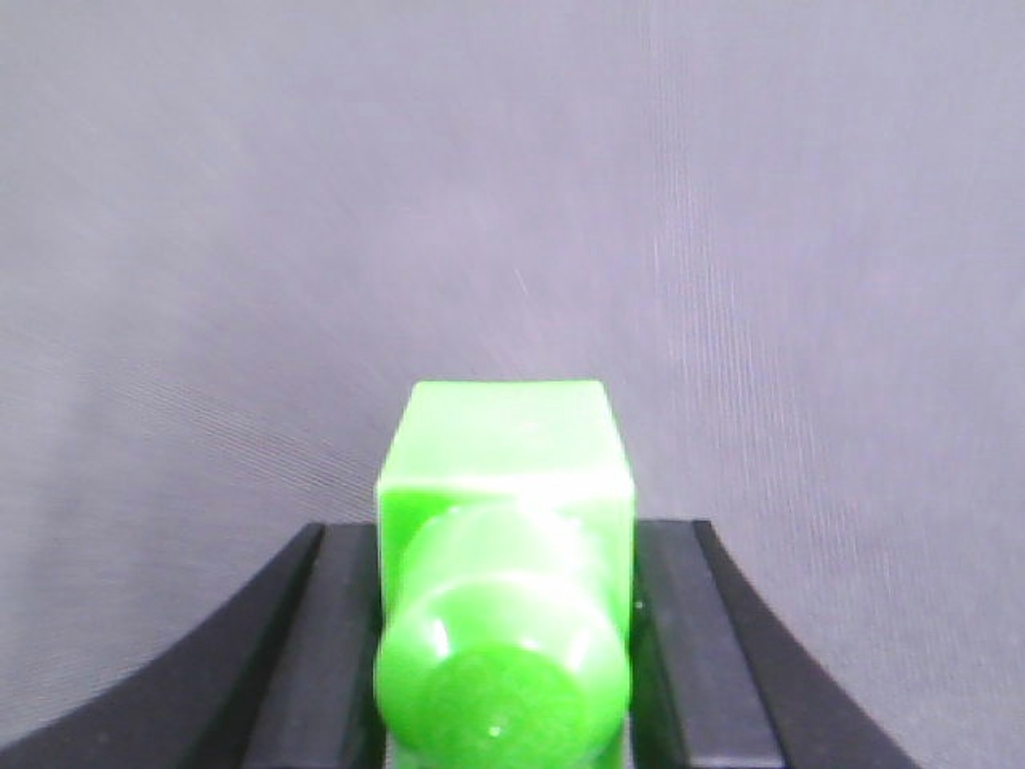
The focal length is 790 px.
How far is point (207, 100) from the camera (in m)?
0.360
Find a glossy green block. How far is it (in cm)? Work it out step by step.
Position in the image: (506, 484)
Opposite edges: (382, 574), (632, 576)
Size in pixels = √((632 − 382)² + (576 − 574)²) = 250 px
Physical size ≈ 3.0 cm
Distance = focal length × physical size / size in pixels = 790 × 3.0 / 250 = 9.5 cm
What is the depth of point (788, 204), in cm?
33.5
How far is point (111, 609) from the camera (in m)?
0.250
